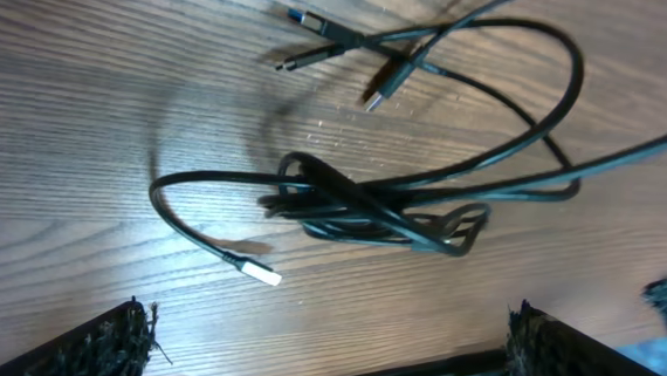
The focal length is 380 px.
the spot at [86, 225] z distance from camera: 8.8 inches
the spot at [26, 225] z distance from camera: 8.3 inches
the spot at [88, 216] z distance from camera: 8.7 inches
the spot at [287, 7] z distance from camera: 7.7 inches
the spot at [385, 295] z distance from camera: 14.1 inches
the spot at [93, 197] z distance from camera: 8.5 inches
